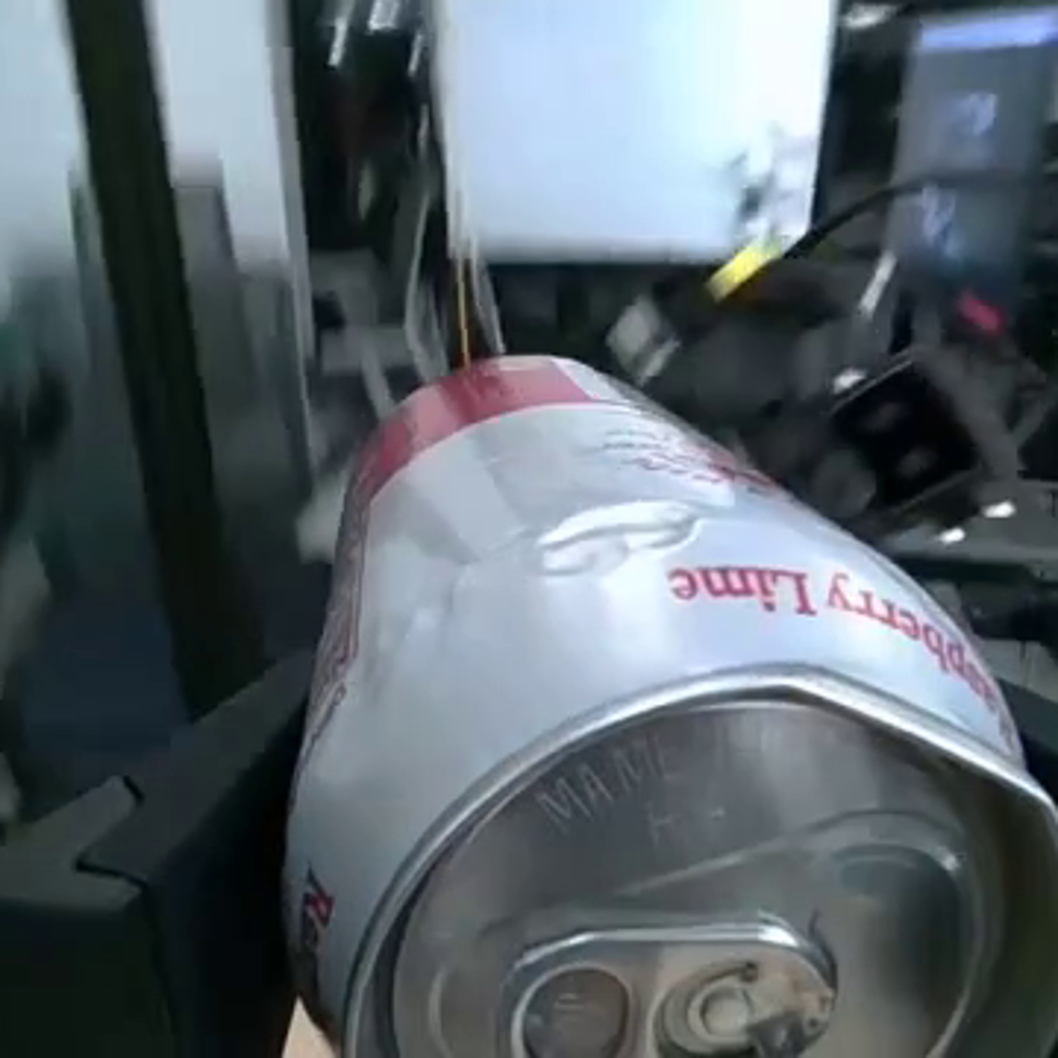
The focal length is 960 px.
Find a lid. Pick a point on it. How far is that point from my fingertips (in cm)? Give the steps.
Where the fingertips would meet: at (658, 691), depth ≈ 10.9 cm
Lid: at (709, 880), depth ≈ 7.4 cm
Ahead = object depth - fingertip depth = 7.4 - 10.9 = -3.5 cm
Right of the fingertips ≈ 0.1 cm
Down from the fingertips ≈ 0.9 cm
Distance = √(ahead² + right² + down²) = √((-3.5)² + 0.1² + 0.9²) = 3.6 cm
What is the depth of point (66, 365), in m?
1.67
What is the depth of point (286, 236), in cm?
333.0
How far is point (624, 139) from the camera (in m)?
2.99
